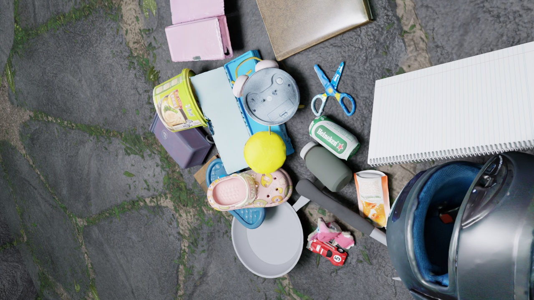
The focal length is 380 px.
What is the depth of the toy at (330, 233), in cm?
84.0
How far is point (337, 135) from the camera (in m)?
0.744
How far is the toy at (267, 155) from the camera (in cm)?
82.7
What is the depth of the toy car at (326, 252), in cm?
87.4
